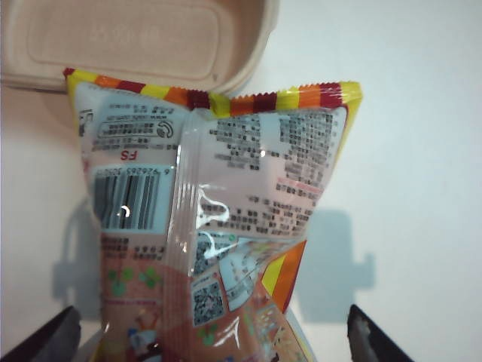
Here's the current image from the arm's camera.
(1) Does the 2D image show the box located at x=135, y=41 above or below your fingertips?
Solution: Above.
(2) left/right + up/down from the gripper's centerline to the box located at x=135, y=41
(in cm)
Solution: 6.6 cm left, 4.1 cm up.
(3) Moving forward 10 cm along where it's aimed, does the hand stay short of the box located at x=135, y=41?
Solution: Yes.
